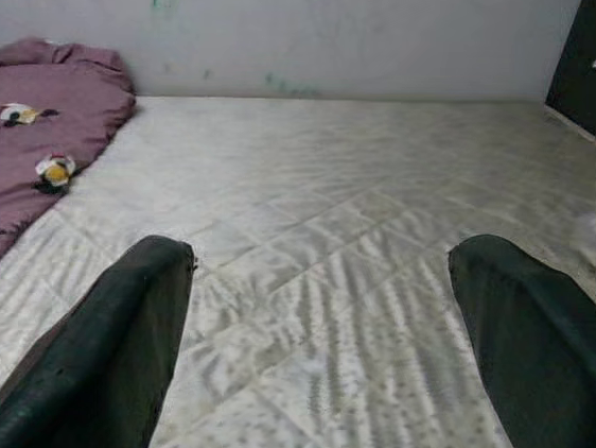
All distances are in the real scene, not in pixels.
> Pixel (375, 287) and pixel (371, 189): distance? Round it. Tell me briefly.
Straight-line distance, pixel (375, 287) to pixel (371, 189): 28 cm.
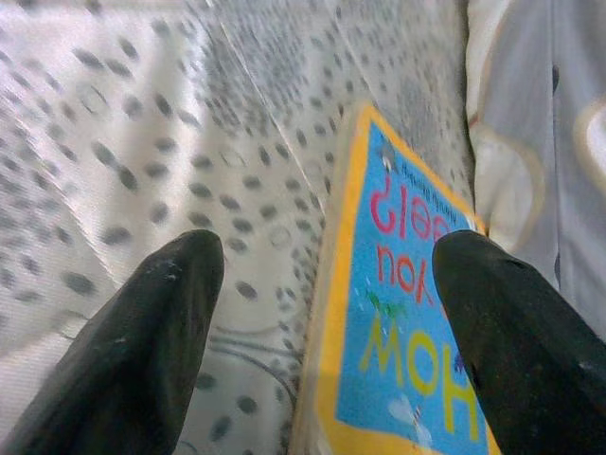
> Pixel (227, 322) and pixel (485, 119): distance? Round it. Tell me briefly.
Straight-line distance, pixel (227, 322) to pixel (485, 119): 29 cm.
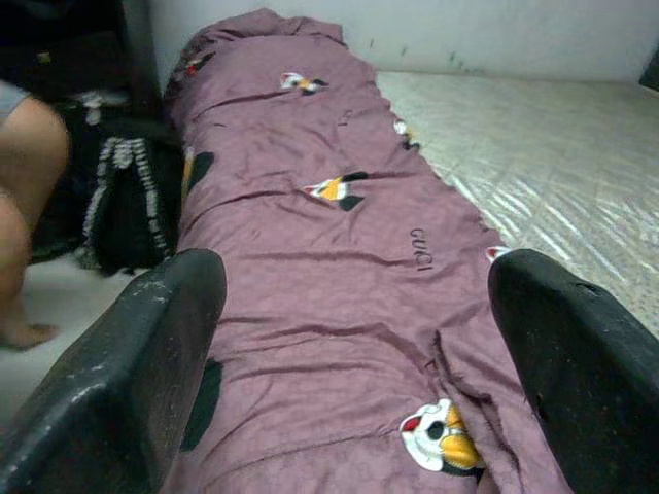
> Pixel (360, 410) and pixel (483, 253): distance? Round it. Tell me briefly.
Straight-line distance, pixel (360, 410) to pixel (483, 253): 34 cm.
